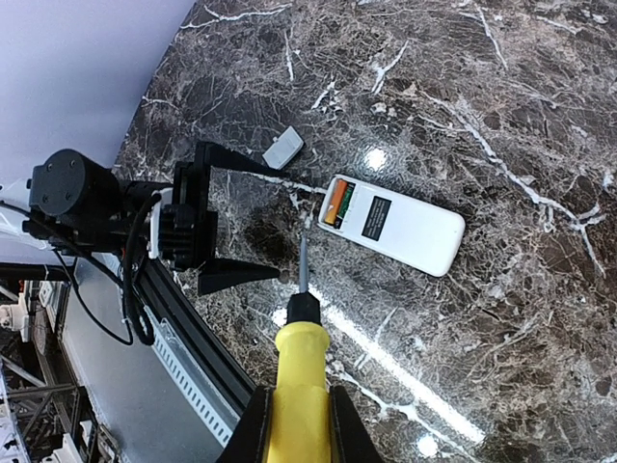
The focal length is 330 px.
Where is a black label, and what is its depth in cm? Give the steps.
Position in the image: (380, 206)
Edge pixels: (370, 237), (383, 199)
Span in pixels = sqrt((383 - 370)^2 + (237 - 199)^2) = 40 px
Physical span: about 3.5 cm
Depth = focal length * physical span / span in pixels = 330 * 3.5 / 40 = 28.9 cm
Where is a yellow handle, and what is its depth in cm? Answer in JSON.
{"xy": [301, 410], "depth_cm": 7.8}
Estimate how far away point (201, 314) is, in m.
0.42
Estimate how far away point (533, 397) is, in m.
0.20
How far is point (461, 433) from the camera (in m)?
0.23
